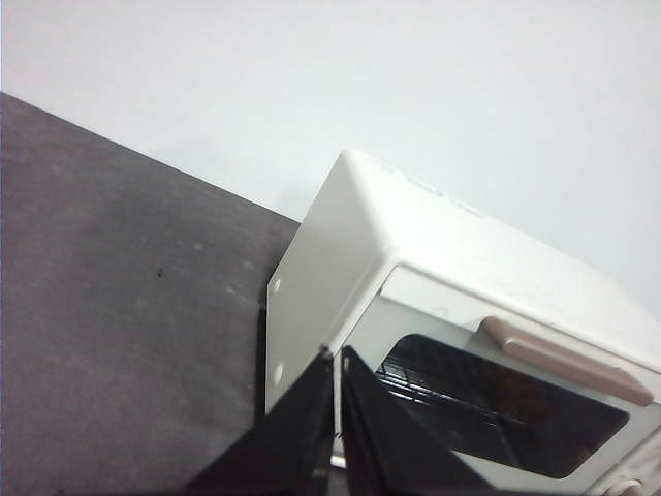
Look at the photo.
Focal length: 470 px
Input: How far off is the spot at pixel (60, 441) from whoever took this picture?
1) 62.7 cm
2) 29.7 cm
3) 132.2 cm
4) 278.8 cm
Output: 2)
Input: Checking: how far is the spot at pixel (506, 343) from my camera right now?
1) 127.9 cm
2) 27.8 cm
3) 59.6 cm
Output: 2)
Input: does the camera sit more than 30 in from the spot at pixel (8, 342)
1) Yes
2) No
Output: 2)
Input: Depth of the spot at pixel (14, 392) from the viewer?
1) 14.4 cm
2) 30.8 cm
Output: 2)
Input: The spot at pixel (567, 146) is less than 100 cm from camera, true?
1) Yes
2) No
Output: 1)
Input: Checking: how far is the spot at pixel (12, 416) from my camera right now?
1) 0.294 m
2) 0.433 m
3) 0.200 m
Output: 1)
